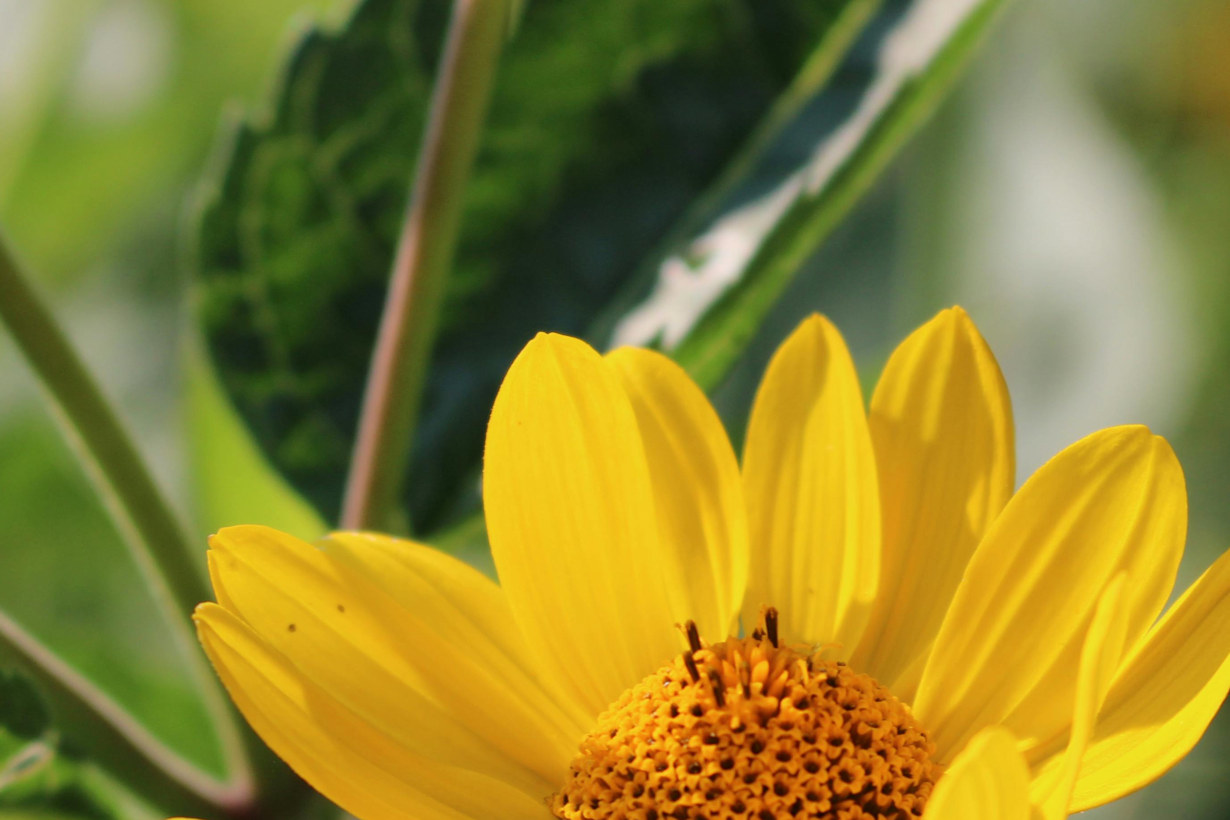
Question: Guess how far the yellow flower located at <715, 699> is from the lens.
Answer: 16.9 centimeters.

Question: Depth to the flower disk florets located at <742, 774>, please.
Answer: 16.5 centimeters.

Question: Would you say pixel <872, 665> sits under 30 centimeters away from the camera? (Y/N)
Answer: Y.

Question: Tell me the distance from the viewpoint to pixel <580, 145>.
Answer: 18.8 centimeters.

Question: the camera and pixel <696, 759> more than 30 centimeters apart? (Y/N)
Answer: N.

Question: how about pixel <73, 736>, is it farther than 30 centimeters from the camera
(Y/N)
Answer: N.

